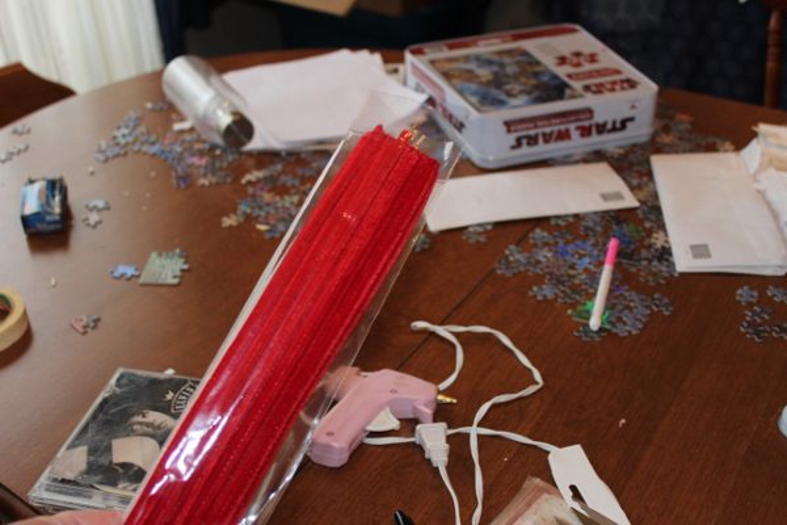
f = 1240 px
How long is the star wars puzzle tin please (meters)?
I'd guess 0.27 meters.

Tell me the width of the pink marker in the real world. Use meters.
Close to 0.01 meters.

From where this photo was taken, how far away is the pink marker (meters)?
Maybe 1.16 meters.

